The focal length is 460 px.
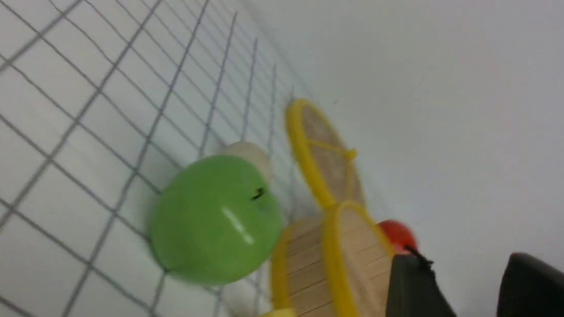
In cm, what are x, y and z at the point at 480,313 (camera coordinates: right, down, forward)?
(46.0, 36.2, 106.1)

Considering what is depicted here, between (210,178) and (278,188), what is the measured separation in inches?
9.07

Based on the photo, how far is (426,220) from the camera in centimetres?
92.2

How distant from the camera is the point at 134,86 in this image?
0.34 metres

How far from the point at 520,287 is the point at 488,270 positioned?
0.99 m

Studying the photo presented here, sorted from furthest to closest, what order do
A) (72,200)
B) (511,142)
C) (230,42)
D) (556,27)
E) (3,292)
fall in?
(511,142), (556,27), (230,42), (72,200), (3,292)

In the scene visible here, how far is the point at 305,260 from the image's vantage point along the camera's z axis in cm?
38.1

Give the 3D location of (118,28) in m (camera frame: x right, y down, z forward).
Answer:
(-0.124, -0.099, 0.356)

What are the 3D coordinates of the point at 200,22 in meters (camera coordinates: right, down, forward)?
(-0.089, -0.150, 0.514)

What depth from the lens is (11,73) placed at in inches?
9.59

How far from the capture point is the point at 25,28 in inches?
10.57

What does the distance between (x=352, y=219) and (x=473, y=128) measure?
1.348 feet

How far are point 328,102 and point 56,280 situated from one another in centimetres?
62.8

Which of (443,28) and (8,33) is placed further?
(443,28)

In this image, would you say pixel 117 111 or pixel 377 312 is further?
pixel 377 312

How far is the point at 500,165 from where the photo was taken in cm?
83.8

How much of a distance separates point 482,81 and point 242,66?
0.42m

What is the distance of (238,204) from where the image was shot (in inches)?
10.14

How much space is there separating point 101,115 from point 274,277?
0.19 m

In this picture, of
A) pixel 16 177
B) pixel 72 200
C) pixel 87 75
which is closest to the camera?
pixel 16 177

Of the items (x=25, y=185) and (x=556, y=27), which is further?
(x=556, y=27)

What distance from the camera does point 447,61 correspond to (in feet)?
2.42

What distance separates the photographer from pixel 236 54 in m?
0.57
